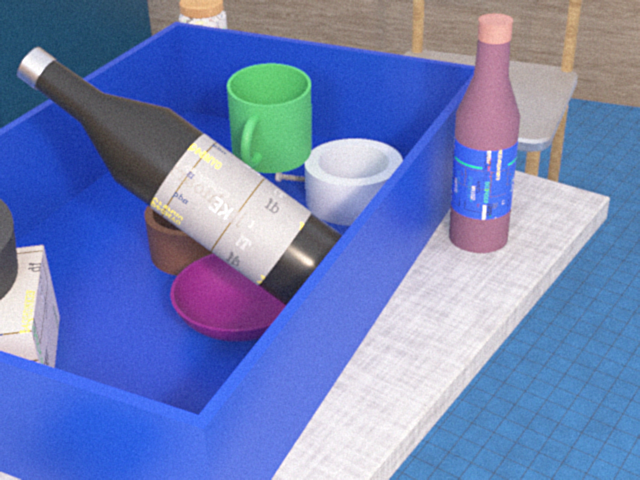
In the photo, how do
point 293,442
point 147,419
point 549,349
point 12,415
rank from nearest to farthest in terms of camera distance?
point 147,419, point 12,415, point 293,442, point 549,349

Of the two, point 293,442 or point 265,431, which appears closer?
point 265,431

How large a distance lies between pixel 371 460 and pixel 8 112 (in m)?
2.613

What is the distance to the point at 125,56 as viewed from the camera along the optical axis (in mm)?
1071

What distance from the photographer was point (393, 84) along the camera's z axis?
1.067 metres

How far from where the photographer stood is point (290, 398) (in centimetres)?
68.8

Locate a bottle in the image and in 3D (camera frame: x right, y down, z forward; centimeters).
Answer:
(192, 181), at (-10.1, -4.6, 73.9)

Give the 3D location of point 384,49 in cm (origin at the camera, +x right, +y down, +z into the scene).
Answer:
(23.5, -69.3, 338.3)

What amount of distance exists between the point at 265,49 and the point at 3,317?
20.47 inches

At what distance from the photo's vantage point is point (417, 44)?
236.6cm

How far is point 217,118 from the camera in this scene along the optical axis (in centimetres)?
119.6

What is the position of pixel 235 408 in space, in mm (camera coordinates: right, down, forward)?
(-55, 109, 602)

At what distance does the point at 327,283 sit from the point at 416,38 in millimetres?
1754

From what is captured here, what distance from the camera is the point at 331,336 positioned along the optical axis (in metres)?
0.742

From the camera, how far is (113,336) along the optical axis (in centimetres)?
82.9

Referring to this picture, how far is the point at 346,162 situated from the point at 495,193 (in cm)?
20.2

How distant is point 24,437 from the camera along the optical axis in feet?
2.168

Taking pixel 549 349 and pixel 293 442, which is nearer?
pixel 293 442
